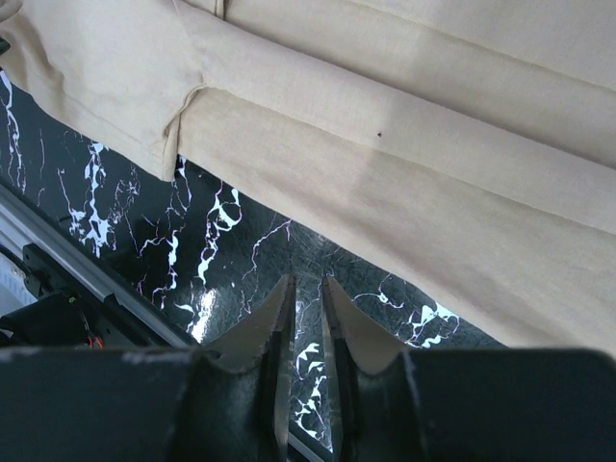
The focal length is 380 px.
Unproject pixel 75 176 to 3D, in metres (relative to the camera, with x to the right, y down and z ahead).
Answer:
(-0.220, -0.055, 0.348)

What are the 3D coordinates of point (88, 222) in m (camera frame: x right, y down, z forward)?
(-0.217, -0.012, 0.362)

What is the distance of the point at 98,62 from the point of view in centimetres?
27.6

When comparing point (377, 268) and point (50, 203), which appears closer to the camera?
point (377, 268)

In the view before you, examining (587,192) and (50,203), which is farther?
(50,203)

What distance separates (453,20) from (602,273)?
13.2 centimetres

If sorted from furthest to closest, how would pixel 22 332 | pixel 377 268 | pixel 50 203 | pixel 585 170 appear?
pixel 50 203 > pixel 22 332 > pixel 377 268 > pixel 585 170

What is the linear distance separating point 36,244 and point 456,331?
448 millimetres

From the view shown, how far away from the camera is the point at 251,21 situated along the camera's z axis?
0.213m

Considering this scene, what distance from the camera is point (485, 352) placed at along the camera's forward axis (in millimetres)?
34

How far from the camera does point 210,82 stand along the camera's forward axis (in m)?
0.232

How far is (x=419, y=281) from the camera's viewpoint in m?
0.211

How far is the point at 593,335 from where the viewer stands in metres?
0.178

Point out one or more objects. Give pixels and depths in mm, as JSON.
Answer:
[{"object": "metal rail", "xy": [67, 251], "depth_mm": 398}]

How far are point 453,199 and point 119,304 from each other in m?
0.341

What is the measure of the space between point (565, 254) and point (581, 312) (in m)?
0.030

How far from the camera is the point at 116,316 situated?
0.379 meters

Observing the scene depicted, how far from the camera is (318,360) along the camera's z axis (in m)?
0.273
